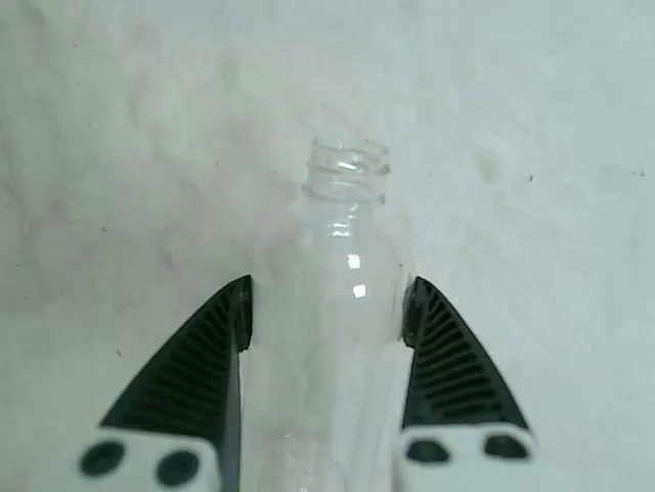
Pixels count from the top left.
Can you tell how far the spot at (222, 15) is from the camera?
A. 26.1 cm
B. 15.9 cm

B

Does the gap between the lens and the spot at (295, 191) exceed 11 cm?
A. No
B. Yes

B

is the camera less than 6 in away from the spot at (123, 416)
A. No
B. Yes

B

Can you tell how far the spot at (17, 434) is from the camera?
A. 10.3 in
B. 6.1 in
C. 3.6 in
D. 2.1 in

B

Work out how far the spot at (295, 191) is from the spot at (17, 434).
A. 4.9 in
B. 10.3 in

A

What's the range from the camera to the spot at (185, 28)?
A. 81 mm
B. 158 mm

B

